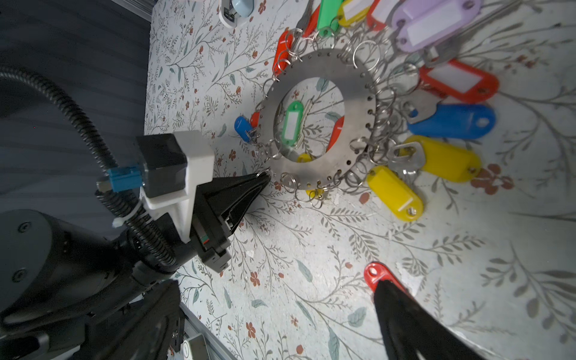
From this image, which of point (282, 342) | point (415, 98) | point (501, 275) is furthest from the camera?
point (282, 342)

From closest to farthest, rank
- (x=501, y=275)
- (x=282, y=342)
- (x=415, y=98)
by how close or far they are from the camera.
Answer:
1. (x=501, y=275)
2. (x=415, y=98)
3. (x=282, y=342)

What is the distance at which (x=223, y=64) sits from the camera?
13.48 inches

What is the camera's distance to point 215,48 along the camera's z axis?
14.23 inches

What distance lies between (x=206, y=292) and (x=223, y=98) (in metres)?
0.308

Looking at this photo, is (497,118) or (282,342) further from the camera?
(282,342)

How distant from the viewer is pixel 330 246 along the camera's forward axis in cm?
20.0

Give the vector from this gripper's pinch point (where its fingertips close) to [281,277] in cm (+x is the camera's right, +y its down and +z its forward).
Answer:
(0.5, 6.3, 14.4)

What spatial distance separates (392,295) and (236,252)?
24.4 cm

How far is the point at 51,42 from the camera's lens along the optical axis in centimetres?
51.7

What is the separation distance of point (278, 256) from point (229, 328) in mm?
149

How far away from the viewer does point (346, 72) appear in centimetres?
19.8

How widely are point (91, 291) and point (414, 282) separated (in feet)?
0.782

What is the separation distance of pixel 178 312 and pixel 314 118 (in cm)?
19.3

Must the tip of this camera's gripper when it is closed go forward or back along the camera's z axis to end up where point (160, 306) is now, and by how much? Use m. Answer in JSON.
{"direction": "back", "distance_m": 0.017}

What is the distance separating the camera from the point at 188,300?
38.1cm

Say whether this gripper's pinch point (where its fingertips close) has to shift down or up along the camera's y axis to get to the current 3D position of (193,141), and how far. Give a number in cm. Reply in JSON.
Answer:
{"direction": "up", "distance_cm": 7.3}

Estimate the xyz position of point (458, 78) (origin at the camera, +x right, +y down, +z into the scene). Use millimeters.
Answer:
(127, -64, 142)

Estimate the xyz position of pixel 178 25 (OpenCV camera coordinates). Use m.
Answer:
(-0.235, -0.333, 0.480)

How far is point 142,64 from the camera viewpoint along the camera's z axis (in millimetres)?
666

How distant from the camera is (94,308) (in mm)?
166

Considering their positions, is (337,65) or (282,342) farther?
(282,342)

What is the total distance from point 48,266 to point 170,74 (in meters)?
0.492

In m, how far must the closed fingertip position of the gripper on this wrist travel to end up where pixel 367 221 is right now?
0.117

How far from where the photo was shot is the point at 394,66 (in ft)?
0.556

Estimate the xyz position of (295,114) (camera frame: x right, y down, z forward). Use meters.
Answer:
(0.020, -0.066, 0.232)

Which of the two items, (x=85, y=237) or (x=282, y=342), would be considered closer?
(x=85, y=237)
